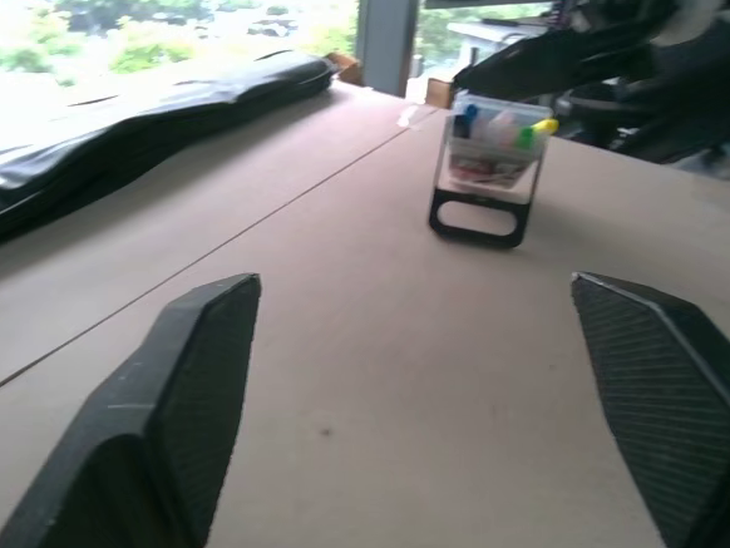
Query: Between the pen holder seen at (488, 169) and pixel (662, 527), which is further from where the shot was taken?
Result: the pen holder seen at (488, 169)
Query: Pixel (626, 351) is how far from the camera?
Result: 81 mm
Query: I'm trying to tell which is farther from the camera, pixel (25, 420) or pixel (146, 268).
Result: pixel (146, 268)
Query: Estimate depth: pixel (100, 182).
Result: 372 mm
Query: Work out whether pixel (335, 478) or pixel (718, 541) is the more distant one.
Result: pixel (335, 478)
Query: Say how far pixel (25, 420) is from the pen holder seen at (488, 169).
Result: 317 mm
